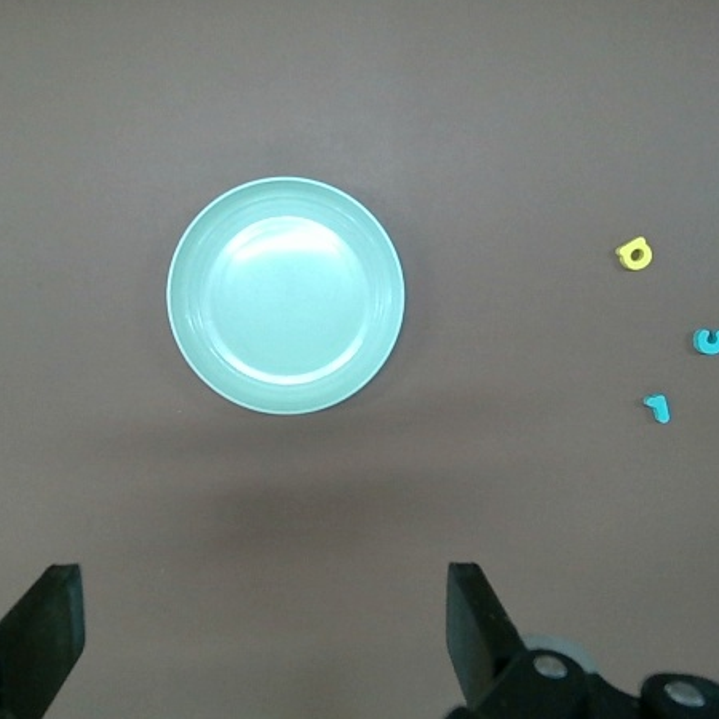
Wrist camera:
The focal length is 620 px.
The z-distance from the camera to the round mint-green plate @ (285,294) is 0.53 m.
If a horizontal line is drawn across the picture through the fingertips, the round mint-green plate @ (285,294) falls above it.
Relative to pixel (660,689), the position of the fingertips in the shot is higher.
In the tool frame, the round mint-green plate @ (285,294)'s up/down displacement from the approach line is 0.07 m up.
